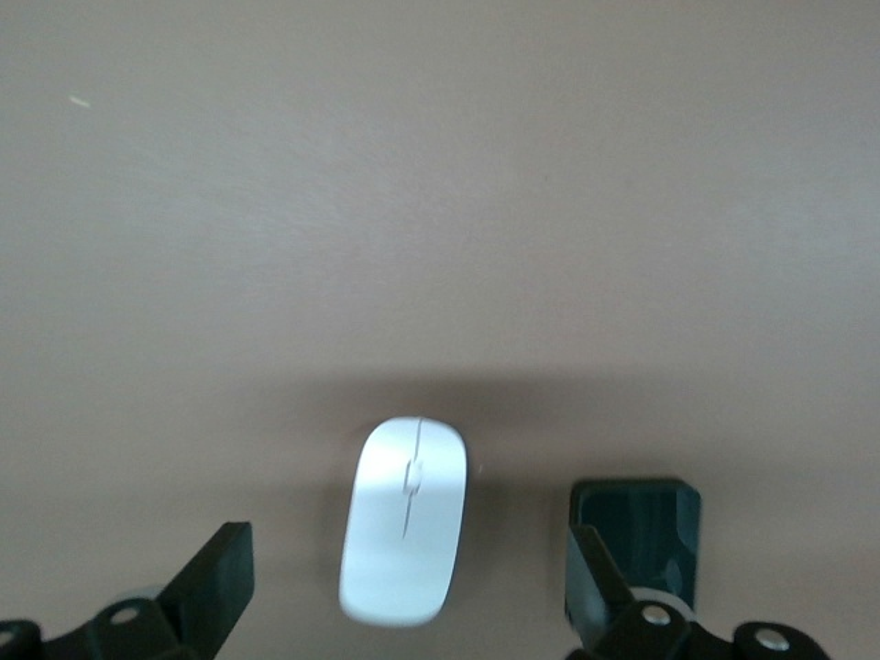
Quick one: lateral offset from the jaws to the mouse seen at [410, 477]? left: 0.8 cm
Report the distance the mouse lies ahead of the fingertips along the gripper's heading. 11.5 cm
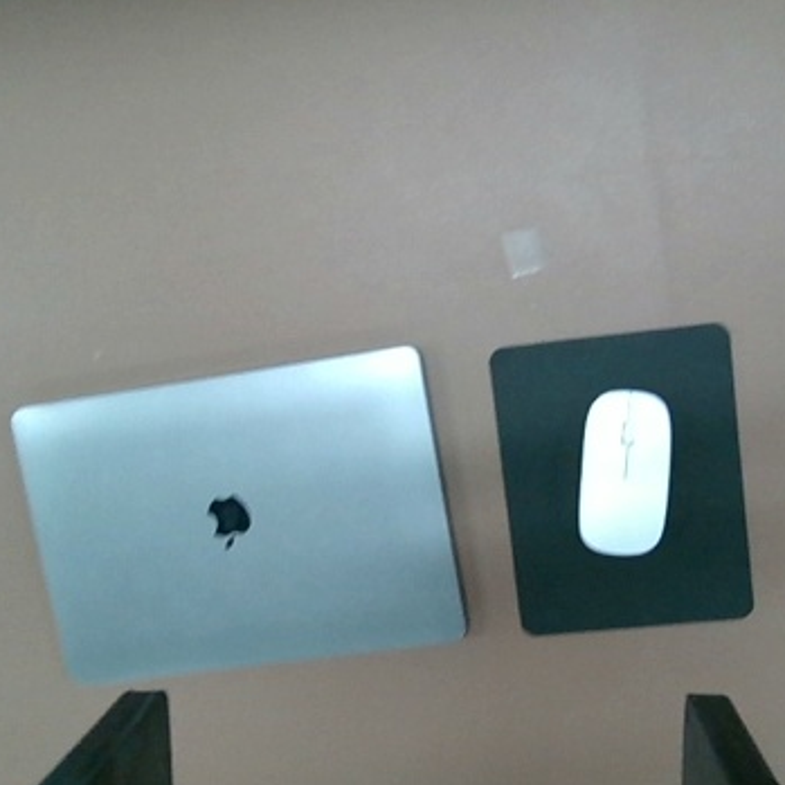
Quick one: lateral offset from the jaws to the white mouse? right: 10.5 cm
Report the distance the white mouse lies ahead of the fingertips along the gripper's heading. 41.5 cm
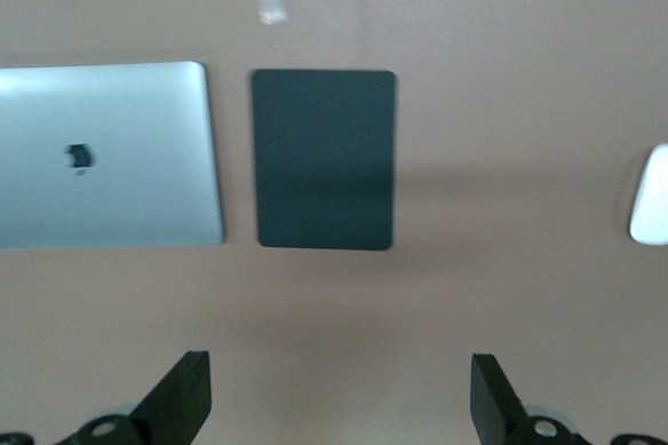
Quick one: lateral offset from the jaws to the small white scrap seen at [270, 2]? left: 9.5 cm
Report the distance the small white scrap seen at [270, 2] lies ahead of the fingertips along the gripper's heading. 32.5 cm
